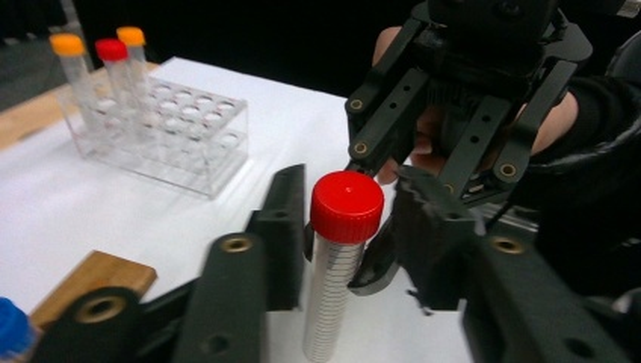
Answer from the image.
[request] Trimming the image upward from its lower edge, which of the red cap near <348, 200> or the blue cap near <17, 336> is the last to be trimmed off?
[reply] The red cap
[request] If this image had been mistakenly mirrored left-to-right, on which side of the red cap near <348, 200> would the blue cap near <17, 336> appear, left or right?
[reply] Right
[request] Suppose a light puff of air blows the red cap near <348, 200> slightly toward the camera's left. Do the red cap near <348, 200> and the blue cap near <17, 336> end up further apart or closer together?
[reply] Closer together
